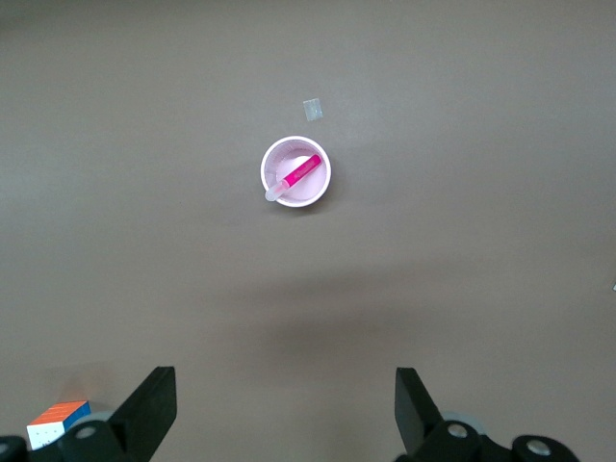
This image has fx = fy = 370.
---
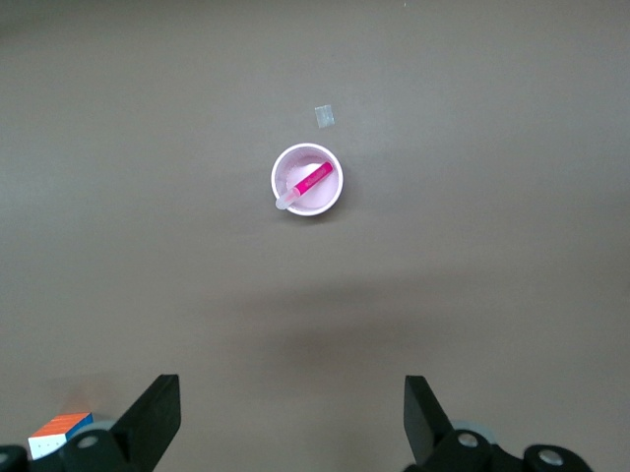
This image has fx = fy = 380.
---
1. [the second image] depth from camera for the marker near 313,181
0.515 meters
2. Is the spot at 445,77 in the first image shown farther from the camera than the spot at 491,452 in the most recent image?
yes
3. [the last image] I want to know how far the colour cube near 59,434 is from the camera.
0.579 meters
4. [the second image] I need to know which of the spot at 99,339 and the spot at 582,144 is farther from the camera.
the spot at 99,339
